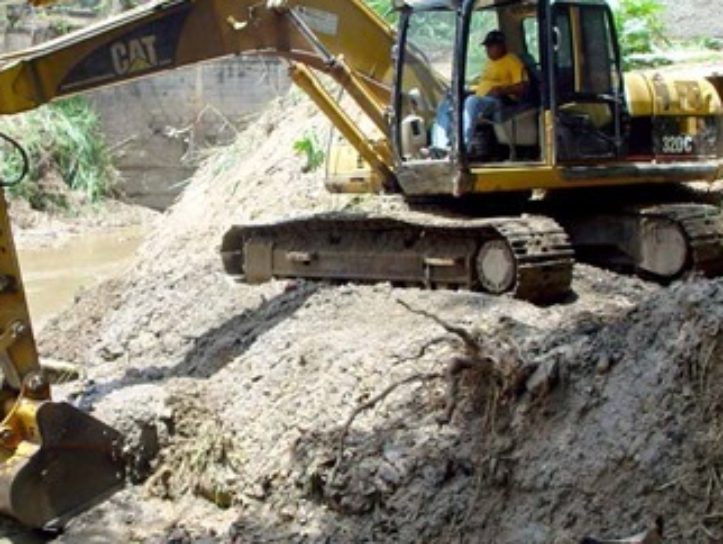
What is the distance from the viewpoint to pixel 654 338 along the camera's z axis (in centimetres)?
681

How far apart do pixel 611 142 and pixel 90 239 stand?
1238 cm

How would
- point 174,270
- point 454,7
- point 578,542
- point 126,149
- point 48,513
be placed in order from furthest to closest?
point 126,149 > point 174,270 > point 454,7 > point 48,513 > point 578,542

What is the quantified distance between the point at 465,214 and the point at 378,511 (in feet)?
10.8

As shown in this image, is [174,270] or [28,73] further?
[174,270]

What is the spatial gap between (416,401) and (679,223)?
284 centimetres

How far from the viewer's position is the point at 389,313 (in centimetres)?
845

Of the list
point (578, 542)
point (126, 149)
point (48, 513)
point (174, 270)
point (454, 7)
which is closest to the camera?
point (578, 542)

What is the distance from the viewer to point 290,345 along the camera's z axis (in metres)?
8.33

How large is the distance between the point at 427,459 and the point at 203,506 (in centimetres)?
143

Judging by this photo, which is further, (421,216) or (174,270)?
(174,270)

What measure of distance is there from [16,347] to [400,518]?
2.38 m

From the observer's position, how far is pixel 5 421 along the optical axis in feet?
23.8

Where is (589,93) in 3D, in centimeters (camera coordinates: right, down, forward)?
(153, -120, 926)

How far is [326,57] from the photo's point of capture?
916 centimetres

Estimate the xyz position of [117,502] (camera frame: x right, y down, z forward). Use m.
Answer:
(-1.36, 1.28, 7.47)

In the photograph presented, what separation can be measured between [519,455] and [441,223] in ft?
8.47

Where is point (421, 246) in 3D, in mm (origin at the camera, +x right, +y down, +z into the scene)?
(398, -174, 9151)

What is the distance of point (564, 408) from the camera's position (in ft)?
22.1

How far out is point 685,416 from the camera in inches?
252

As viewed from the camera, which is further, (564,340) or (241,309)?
(241,309)

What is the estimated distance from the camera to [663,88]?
9729 mm

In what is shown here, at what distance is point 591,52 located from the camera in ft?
30.2
